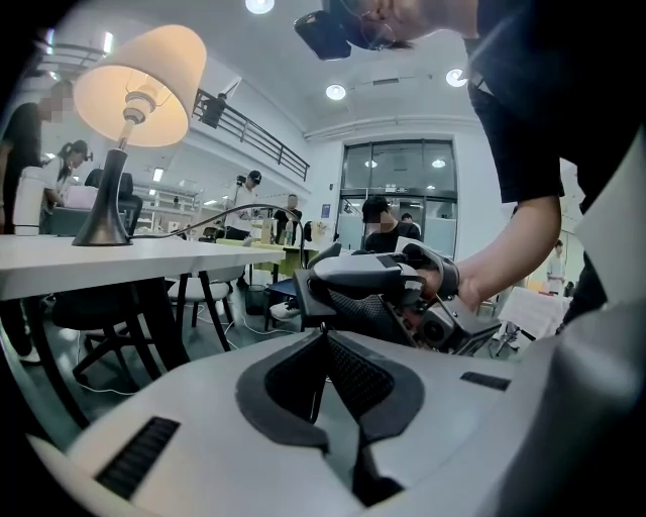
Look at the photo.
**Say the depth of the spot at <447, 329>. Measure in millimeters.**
97

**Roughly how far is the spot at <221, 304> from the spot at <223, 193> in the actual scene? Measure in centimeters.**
327.8

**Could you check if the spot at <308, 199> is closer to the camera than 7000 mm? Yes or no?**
yes

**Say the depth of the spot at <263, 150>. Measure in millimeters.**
3336

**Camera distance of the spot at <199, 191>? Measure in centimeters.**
232.2

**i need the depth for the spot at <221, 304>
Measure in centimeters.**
153.1

